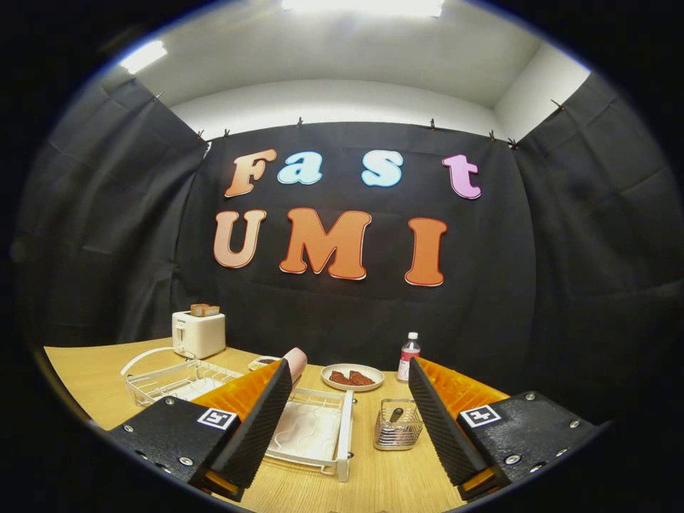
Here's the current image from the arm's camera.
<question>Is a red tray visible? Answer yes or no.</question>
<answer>no</answer>
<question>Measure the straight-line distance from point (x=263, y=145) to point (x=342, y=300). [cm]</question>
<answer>104.7 cm</answer>
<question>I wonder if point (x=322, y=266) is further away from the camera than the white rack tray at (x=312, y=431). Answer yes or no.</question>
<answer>yes</answer>
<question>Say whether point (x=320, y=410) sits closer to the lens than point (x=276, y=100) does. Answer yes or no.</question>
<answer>yes</answer>
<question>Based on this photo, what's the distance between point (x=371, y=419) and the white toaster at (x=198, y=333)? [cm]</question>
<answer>54.9 cm</answer>
